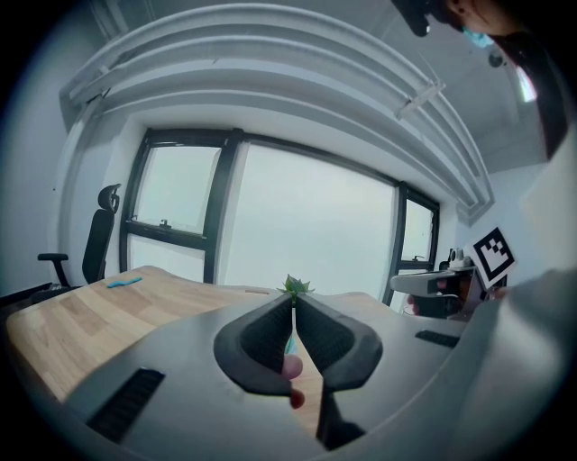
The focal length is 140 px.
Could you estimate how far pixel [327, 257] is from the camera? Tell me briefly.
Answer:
109.9 centimetres from the camera.
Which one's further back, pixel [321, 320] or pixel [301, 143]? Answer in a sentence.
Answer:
Pixel [301, 143] is more distant.
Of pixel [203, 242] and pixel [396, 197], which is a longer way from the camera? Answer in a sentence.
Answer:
Pixel [396, 197] is the farther one.
